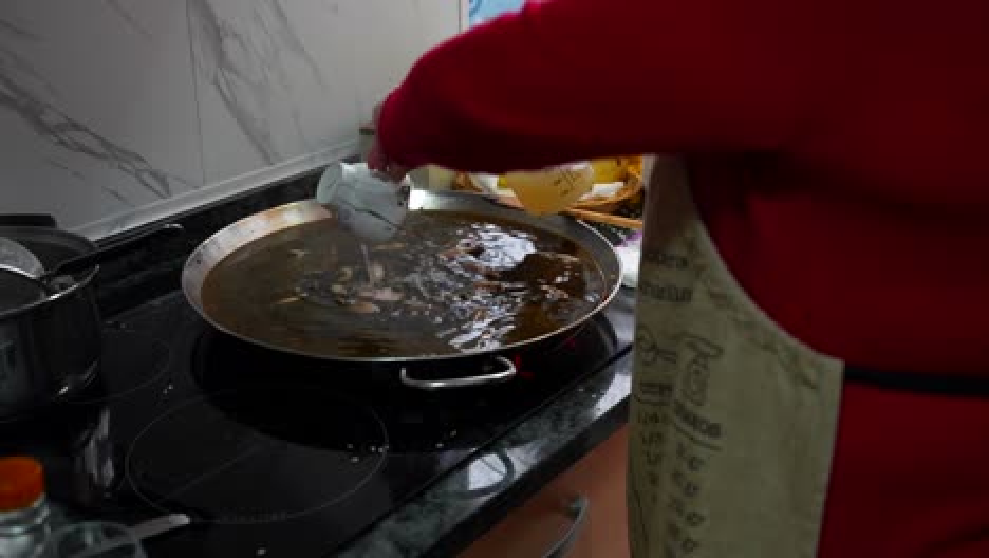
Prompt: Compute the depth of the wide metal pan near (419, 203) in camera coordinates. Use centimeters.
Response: 167.3 cm.

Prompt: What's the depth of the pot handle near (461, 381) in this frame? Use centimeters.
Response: 130.6 cm.

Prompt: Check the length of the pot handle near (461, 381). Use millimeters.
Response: 96 mm.

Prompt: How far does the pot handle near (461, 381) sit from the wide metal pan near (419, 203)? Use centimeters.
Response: 40.6 cm.

